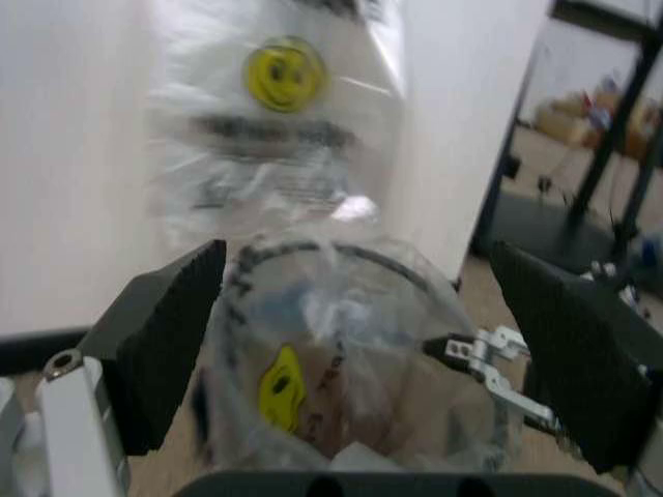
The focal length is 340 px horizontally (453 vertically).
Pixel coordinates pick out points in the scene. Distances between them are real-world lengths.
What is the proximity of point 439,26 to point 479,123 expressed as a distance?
7.55 inches

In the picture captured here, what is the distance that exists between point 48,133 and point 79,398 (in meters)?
0.440

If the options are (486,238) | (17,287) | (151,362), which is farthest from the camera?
(486,238)

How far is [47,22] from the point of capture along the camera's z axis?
0.349 metres

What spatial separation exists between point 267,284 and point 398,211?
397 millimetres

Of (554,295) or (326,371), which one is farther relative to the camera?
(326,371)

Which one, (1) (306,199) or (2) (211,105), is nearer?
(2) (211,105)

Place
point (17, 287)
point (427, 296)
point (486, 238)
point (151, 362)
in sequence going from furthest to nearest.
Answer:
point (486, 238) > point (17, 287) > point (427, 296) > point (151, 362)

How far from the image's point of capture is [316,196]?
0.512 metres

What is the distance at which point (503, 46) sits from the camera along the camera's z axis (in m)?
0.622

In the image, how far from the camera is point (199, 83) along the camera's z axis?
1.248 feet

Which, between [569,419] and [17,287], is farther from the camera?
[17,287]

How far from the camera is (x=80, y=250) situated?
444mm

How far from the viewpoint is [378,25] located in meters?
0.440

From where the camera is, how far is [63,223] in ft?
1.392

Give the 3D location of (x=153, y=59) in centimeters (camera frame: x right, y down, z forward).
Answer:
(-19.0, -15.3, 35.7)

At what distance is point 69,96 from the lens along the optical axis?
37.9 centimetres

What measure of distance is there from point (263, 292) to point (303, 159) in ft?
0.696

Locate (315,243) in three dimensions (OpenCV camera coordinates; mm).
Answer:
(-16, -5, 353)

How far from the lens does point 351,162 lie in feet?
1.676

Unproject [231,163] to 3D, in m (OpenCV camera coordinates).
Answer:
(-0.128, -0.084, 0.431)

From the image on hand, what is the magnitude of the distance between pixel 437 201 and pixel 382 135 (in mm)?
266

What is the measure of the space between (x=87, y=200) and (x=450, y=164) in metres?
0.614
